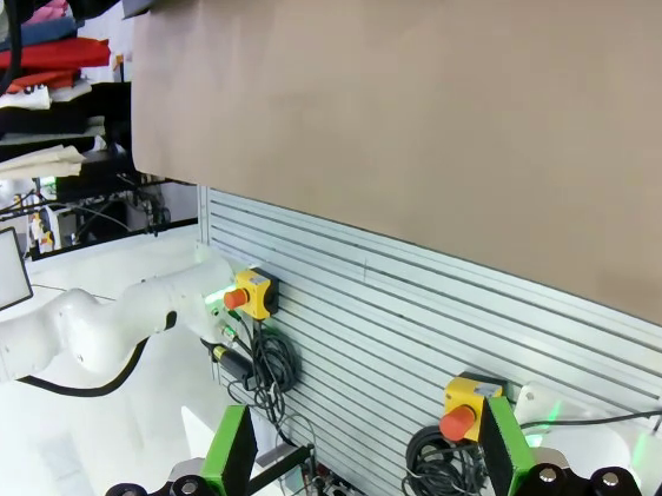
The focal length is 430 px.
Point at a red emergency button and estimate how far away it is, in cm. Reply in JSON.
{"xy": [458, 421], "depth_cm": 52.8}
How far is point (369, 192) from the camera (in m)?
0.46
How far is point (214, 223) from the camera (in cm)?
94.7
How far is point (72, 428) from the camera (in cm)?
106.8
